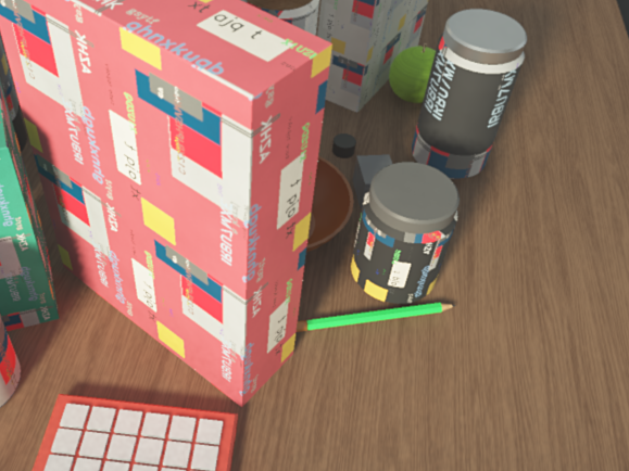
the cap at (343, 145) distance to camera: 27.7 in
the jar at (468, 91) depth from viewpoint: 24.6 in
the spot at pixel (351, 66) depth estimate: 28.8 in
